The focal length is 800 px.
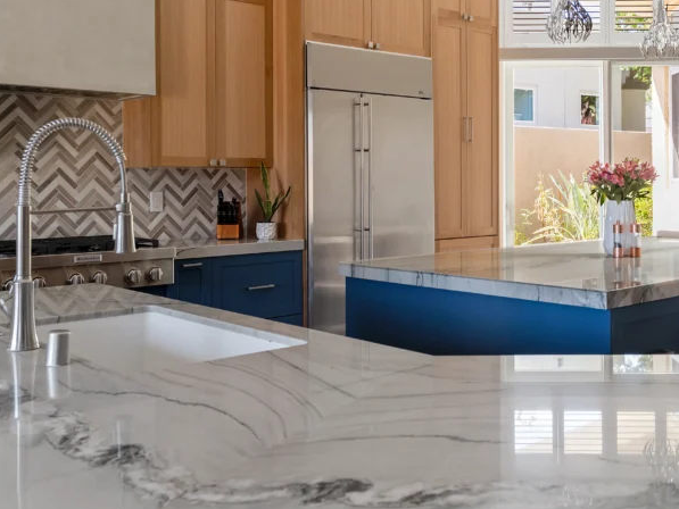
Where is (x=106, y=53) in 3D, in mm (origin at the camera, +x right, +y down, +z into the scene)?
(-1048, -911, 3722)

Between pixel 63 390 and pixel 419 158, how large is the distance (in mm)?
3724

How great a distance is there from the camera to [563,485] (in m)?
0.77

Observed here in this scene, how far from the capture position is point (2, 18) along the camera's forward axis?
344cm

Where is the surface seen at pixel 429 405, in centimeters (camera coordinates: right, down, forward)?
(12, 20, 106)

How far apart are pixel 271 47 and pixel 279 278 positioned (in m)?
1.30

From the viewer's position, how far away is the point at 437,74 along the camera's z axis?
4.99m

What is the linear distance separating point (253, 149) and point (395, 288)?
6.08ft

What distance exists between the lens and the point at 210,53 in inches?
167

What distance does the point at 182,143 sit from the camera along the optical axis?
13.8 feet

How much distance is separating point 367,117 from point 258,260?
3.45 ft

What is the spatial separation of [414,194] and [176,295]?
1.61 metres

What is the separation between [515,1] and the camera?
5.99 meters

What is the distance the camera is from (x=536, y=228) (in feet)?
20.4

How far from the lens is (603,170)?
320 centimetres

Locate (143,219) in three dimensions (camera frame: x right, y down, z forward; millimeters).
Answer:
(-1027, -188, 4382)

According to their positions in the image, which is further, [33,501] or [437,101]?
[437,101]

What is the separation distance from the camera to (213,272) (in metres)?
3.98

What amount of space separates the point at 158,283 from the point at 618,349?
7.24ft

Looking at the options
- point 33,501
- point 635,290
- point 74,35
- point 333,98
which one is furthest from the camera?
point 333,98

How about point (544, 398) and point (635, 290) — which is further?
point (635, 290)

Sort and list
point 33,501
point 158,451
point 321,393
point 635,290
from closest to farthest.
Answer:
1. point 33,501
2. point 158,451
3. point 321,393
4. point 635,290

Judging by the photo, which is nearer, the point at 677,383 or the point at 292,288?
the point at 677,383
